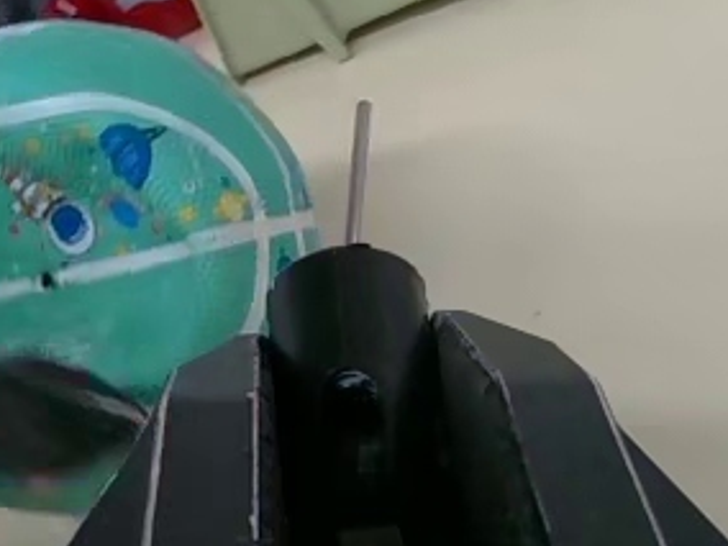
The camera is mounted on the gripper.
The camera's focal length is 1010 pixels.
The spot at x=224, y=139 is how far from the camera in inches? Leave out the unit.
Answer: 11.4
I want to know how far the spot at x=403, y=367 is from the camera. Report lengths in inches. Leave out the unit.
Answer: 3.7
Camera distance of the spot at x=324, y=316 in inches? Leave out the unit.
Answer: 3.9
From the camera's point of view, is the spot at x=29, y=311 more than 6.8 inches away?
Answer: Yes.
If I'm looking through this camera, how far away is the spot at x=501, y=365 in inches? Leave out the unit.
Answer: 3.3
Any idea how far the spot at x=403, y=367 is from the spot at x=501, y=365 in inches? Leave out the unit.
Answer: 0.5
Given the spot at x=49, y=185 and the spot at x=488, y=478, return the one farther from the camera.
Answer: spot at x=49, y=185
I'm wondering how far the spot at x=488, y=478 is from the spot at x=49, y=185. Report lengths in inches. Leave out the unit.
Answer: 9.5
